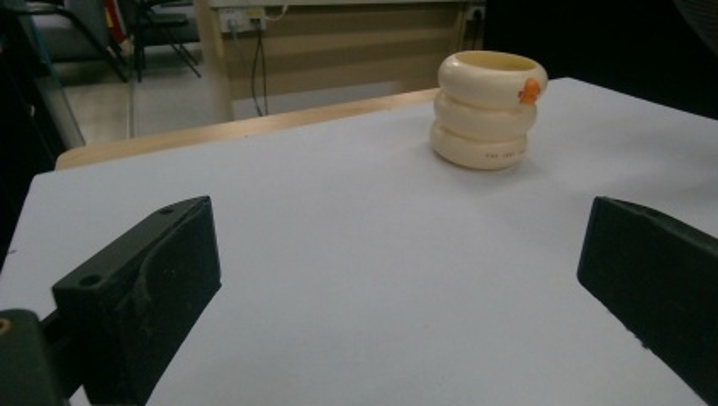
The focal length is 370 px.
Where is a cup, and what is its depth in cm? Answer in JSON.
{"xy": [491, 82], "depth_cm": 32.6}
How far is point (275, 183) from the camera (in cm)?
35.0
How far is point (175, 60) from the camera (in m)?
3.391
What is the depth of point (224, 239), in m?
0.281
